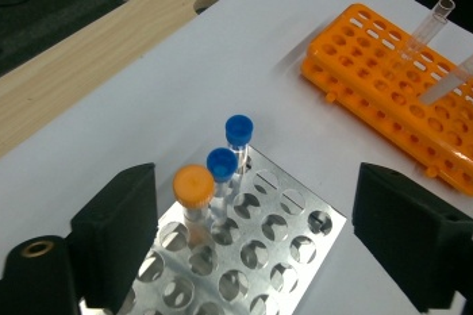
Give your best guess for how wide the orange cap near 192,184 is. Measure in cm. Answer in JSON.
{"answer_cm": 2.0}

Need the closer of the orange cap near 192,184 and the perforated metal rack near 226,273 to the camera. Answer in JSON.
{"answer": "orange cap"}

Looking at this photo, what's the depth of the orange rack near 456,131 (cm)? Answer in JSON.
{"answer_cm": 29.9}

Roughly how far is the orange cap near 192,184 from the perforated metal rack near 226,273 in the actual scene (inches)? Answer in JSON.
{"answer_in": 2.7}

